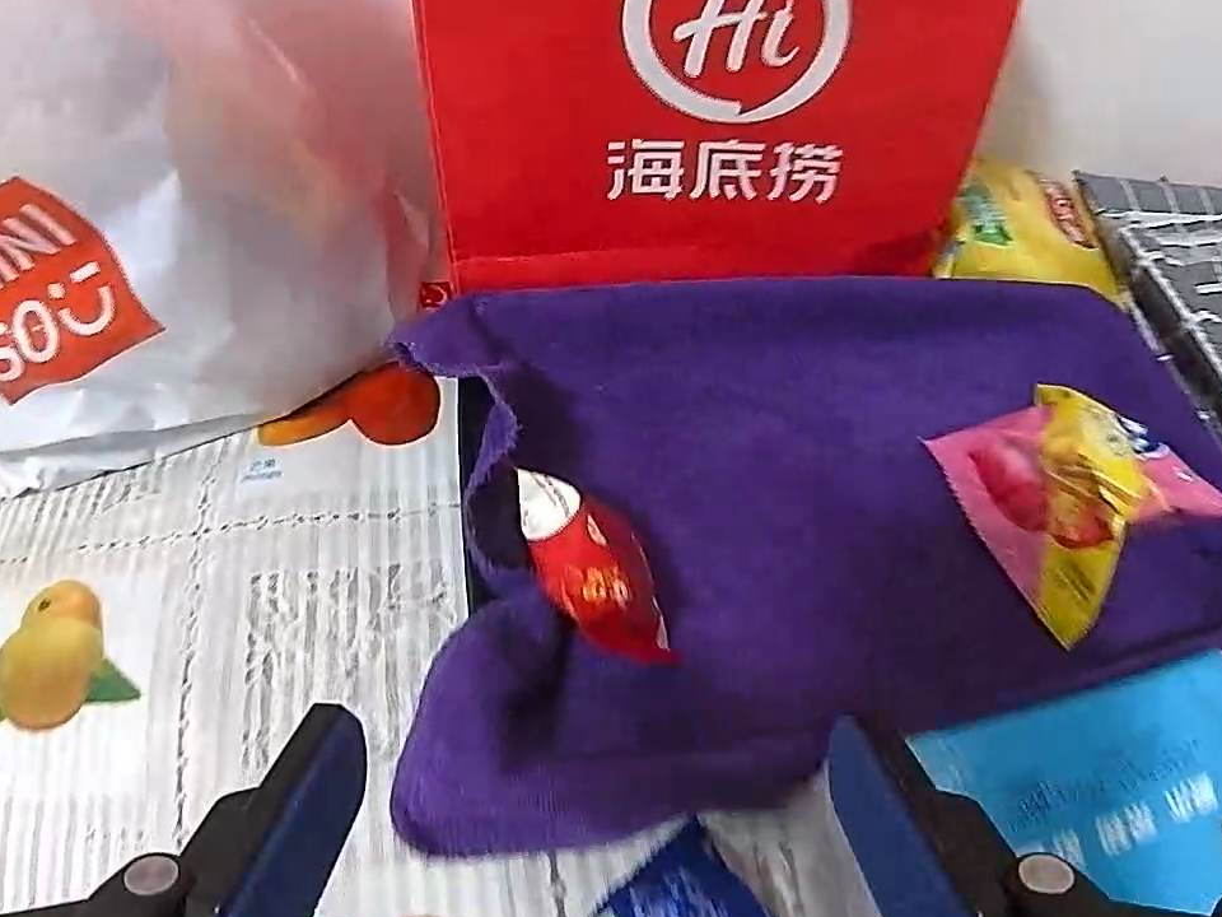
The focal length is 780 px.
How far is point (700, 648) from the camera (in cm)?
26.0
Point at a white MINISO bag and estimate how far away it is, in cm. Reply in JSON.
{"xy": [47, 195], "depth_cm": 18.8}
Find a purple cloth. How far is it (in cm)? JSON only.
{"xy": [754, 419], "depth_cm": 32.2}
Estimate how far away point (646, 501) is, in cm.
29.7
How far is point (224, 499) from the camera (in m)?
0.295
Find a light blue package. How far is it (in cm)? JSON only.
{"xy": [1151, 782], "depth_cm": 17.1}
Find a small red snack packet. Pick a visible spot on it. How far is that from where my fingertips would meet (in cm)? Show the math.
Where the fingertips would meet: at (595, 719), depth ≈ 13.1 cm
Small red snack packet: at (592, 569), depth ≈ 23.3 cm
Ahead = object depth - fingertip depth = 23.3 - 13.1 = 10.2 cm
Right of the fingertips ≈ -0.1 cm
Down from the fingertips ≈ -1.8 cm
Straight-line distance = √(ahead² + right² + down²) = √(10.2² + (-0.1)² + (-1.8)²) = 10.4 cm
